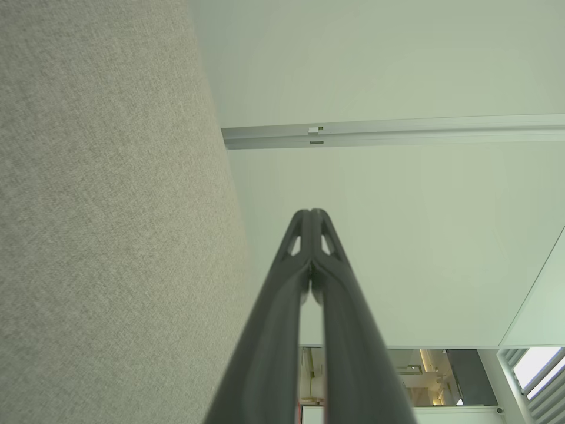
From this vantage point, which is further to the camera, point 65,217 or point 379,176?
point 379,176

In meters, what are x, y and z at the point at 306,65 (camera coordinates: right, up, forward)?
(0.057, 0.325, 0.619)

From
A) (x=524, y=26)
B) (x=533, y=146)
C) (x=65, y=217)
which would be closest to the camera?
(x=65, y=217)

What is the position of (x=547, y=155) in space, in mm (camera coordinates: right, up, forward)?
(702, 150, 688)

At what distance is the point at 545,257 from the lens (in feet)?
2.954

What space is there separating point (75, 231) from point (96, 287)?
39 mm

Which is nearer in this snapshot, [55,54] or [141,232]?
[55,54]

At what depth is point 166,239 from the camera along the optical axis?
0.853ft

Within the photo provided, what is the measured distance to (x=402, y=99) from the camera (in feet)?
2.096

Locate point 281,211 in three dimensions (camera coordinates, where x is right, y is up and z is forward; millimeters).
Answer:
(3, 2, 894)

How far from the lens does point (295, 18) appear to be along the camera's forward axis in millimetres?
568

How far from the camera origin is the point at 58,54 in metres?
0.158

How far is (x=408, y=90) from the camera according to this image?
2.048 ft

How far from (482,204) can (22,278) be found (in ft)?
3.206

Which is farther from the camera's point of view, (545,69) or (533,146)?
(533,146)

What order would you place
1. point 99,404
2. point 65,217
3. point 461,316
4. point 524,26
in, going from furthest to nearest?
1. point 461,316
2. point 524,26
3. point 99,404
4. point 65,217

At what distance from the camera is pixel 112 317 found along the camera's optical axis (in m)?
0.200

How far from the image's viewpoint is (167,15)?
265 millimetres

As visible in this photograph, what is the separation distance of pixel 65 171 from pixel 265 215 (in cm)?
75.0

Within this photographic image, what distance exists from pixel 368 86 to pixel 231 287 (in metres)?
0.523

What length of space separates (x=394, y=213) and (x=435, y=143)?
0.781 ft

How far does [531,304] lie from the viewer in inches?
41.34

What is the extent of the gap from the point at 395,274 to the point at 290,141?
2.037ft
